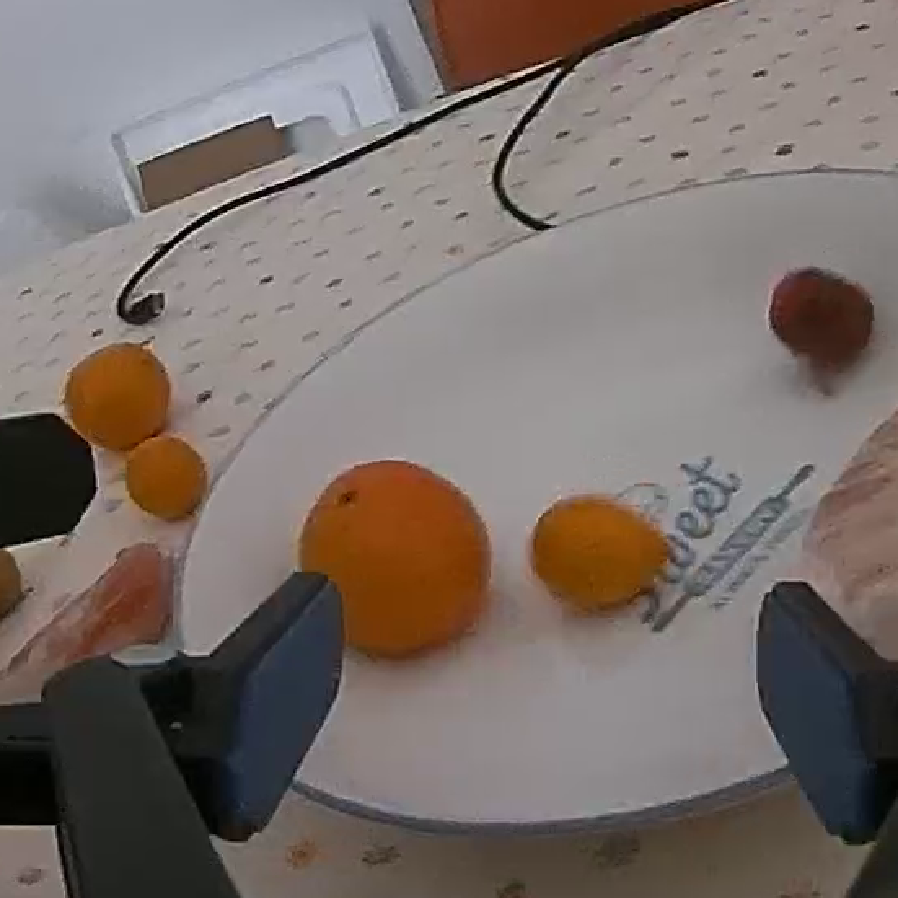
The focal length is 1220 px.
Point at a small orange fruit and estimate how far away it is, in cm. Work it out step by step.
Location: (594, 548)
Edge pixels: (546, 509), (646, 597)
Apparent size = sqrt((646 - 546)^2 + (597 - 509)^2) = 133 px
Physical size: about 2.8 cm
Depth = focal length * physical size / apparent size = 1220 * 2.8 / 133 = 25.7 cm
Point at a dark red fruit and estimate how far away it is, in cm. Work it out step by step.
Location: (818, 310)
Edge pixels: (786, 274), (859, 359)
Apparent size = sqrt((859 - 786)^2 + (359 - 274)^2) = 112 px
Physical size: about 2.7 cm
Depth = focal length * physical size / apparent size = 1220 * 2.7 / 112 = 29.4 cm
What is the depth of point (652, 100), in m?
0.519
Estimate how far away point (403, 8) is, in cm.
180.9
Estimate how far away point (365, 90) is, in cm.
182.9
